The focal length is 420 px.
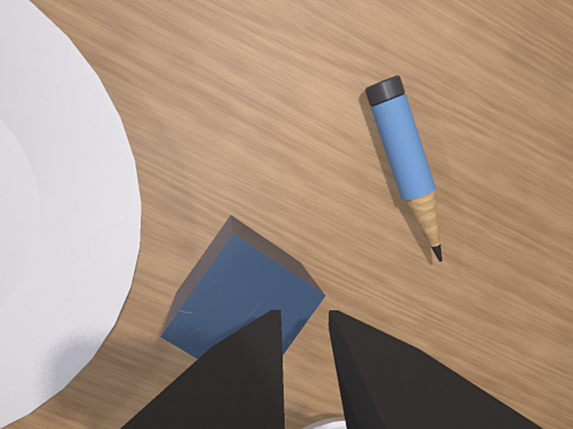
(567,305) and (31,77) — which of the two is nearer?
(31,77)

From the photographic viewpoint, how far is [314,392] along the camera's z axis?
0.247 m

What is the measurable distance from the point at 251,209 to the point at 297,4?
109 millimetres

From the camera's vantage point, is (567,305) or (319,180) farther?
(567,305)

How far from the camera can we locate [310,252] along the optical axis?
23.6 centimetres

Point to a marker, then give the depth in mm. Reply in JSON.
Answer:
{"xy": [406, 155], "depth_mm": 218}

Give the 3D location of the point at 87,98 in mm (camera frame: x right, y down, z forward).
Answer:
(-92, -54, 195)

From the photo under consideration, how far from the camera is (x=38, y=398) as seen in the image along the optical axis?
208 millimetres

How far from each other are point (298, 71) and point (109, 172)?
10.8cm

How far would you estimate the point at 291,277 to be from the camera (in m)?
0.175

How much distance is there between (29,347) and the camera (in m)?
0.209

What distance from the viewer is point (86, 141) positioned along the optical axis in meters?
0.199

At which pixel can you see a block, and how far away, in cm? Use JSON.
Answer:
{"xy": [239, 291], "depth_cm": 17.2}

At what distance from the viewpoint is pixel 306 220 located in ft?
0.765

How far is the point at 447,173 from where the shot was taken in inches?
9.51

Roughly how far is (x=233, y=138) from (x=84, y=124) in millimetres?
71

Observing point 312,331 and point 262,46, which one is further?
point 312,331

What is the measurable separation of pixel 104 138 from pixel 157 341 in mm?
111

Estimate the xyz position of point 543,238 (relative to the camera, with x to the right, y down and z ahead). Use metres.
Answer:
(0.153, 0.014, 0.256)
